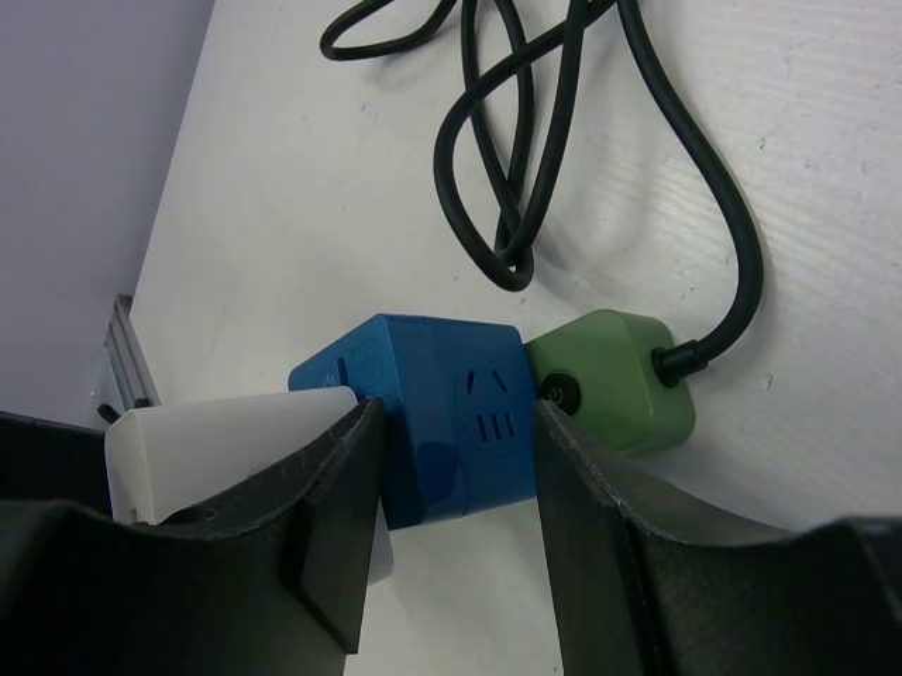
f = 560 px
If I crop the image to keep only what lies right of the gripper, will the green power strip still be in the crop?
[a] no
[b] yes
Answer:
[b]
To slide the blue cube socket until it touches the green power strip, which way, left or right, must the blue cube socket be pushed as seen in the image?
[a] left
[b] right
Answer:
[b]
